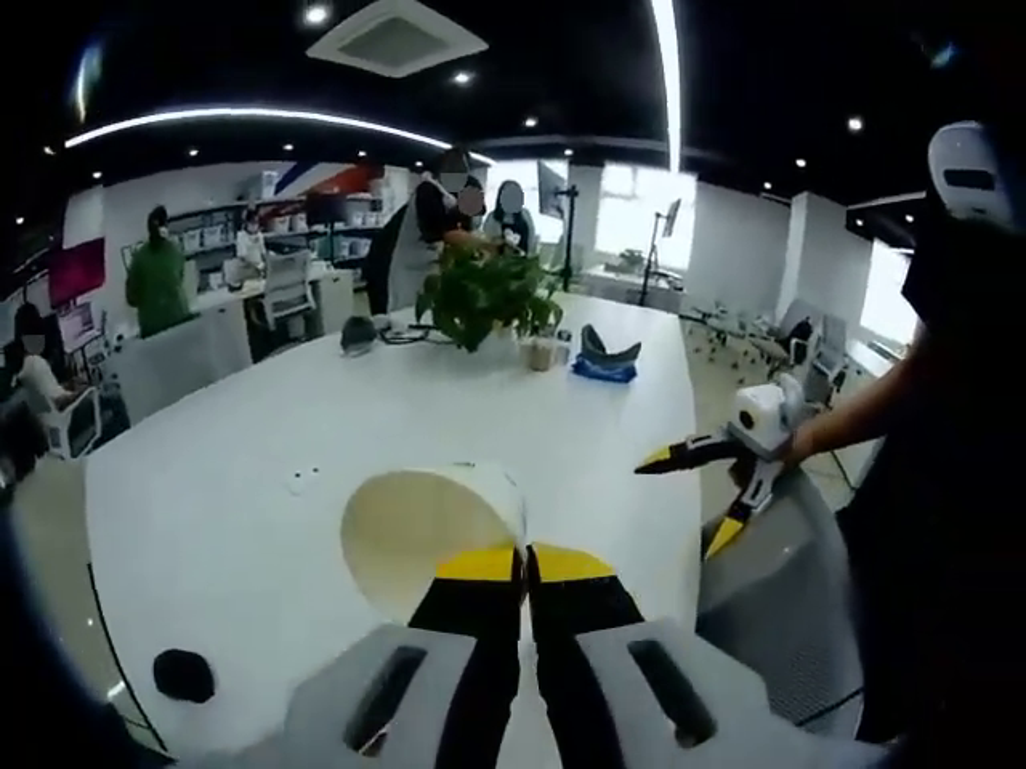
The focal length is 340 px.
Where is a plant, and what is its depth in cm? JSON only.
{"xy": [478, 292], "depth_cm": 77.2}
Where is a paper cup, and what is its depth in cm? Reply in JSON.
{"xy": [411, 519], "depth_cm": 10.8}
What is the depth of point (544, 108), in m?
3.482
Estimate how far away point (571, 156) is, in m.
4.930
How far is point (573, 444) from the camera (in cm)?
61.7
